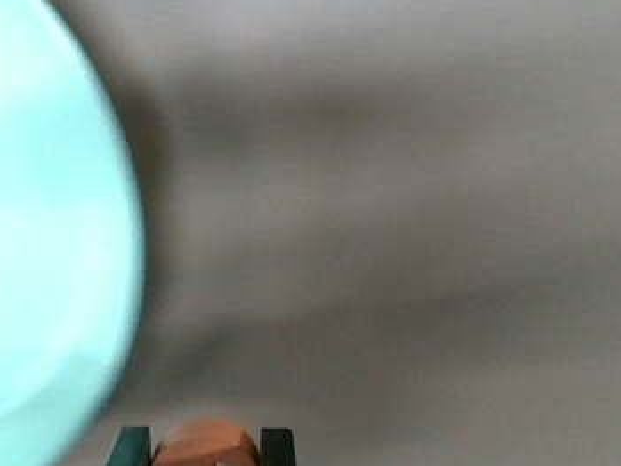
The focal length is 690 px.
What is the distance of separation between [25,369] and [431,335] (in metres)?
0.125

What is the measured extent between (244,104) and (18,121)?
6.3cm

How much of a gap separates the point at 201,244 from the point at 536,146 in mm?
100

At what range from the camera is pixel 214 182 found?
0.199m

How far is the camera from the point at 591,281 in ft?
0.696

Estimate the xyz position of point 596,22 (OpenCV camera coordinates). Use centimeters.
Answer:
(7.6, -5.6, 18.9)

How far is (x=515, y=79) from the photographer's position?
19.3 cm

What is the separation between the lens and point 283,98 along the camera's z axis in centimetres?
19.2

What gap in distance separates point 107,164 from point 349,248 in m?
0.075

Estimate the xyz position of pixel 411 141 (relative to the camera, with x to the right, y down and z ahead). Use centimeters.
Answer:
(2.8, -2.6, 19.7)

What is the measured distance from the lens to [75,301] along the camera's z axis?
196 mm

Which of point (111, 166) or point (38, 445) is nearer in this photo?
point (111, 166)

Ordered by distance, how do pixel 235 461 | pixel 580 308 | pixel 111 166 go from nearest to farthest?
pixel 235 461 → pixel 111 166 → pixel 580 308

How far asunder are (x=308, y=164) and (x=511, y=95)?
59 mm

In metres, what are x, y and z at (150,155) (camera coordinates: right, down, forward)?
(-0.046, -0.022, 0.196)

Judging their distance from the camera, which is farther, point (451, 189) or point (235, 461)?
point (451, 189)

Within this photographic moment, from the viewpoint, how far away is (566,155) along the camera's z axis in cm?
20.0

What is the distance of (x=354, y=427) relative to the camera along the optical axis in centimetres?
22.6

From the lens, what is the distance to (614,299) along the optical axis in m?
0.214

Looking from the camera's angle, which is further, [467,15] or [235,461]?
[467,15]

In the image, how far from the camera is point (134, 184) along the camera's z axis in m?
0.198

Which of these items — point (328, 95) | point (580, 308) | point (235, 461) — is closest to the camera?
point (235, 461)

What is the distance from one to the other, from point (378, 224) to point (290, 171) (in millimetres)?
30
